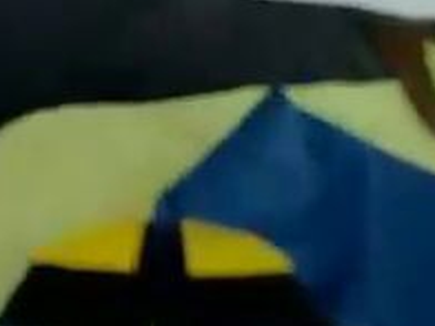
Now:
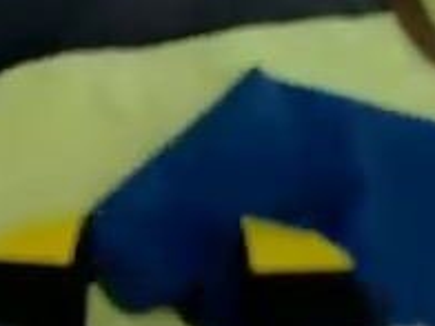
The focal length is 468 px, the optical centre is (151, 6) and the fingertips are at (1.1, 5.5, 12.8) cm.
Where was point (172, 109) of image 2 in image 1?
[179, 166]
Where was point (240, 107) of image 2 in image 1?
[248, 163]
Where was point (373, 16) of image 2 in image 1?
[380, 83]
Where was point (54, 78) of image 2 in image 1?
[69, 127]
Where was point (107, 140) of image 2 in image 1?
[117, 192]
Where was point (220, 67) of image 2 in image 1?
[229, 127]
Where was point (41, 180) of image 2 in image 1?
[52, 225]
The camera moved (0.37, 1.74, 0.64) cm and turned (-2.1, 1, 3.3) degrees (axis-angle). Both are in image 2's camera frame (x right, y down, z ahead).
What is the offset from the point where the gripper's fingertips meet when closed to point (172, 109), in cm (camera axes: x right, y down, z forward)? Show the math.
Same point in image 1: (179, 166)
Lens distortion: too large to triangulate
Depth ≈ 18.1 cm
Right of the camera = (x - centre x) · depth / focal length = (172 - 151) · 18.1 / 468 = 0.8 cm
Down from the camera = (y - centre y) · depth / focal length = (109 - 6) · 18.1 / 468 = 4.0 cm
From the fingertips = (right, down, depth) - fingertips = (0.8, 4.0, 18.1) - (1.1, 5.5, 12.8) = (-0.3, -1.5, 5.3) cm
Is that point where the fingertips would close? no
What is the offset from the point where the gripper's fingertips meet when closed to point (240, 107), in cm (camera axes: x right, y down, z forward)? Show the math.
Same point in image 1: (248, 163)
Lens distortion: too large to triangulate
Depth ≈ 17.2 cm
Right of the camera ≈ 3.4 cm
Down from the camera ≈ 3.8 cm
From the fingertips = (right, down, depth) - fingertips = (3.4, 3.8, 17.2) - (1.1, 5.5, 12.8) = (2.3, -1.7, 4.4) cm
Is that point where the fingertips would close? no
